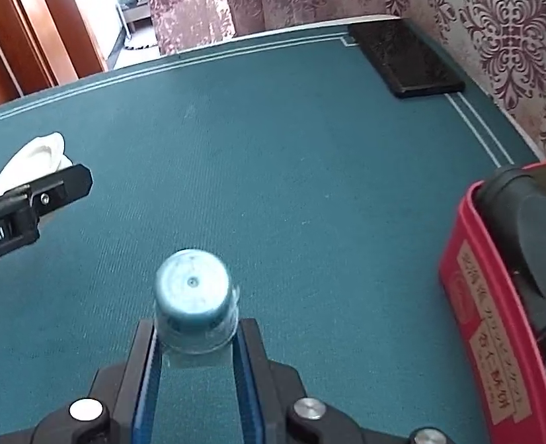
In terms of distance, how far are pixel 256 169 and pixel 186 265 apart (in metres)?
0.230

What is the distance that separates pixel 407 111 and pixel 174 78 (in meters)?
0.261

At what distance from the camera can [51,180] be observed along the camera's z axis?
18.1 centimetres

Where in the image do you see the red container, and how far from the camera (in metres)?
(501, 372), 0.159 metres

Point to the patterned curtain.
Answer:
[534, 42]

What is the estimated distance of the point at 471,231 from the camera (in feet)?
0.610

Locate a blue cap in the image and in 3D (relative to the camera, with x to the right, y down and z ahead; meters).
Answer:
(194, 306), at (-0.017, 0.019, 0.087)

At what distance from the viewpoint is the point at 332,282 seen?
24.0 cm

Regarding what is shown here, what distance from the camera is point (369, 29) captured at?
1.468 feet

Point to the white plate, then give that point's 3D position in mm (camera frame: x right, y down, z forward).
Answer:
[35,161], at (-143, -38, 214)

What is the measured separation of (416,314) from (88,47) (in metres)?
2.568

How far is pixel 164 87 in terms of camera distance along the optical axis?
428mm

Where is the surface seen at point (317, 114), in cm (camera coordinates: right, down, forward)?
(4.2, -9.5, 35.4)

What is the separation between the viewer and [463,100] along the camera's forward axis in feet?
1.136

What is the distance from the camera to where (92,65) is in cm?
229.3

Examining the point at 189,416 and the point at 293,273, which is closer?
the point at 189,416

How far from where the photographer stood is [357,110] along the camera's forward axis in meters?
0.351

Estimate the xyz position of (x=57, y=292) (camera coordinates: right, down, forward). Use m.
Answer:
(-0.151, 0.051, 0.256)

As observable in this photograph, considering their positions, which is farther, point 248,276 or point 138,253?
point 138,253

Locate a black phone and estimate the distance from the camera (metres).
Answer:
[405,58], 0.391 metres

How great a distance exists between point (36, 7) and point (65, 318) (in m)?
1.484

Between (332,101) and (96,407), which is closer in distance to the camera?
(96,407)
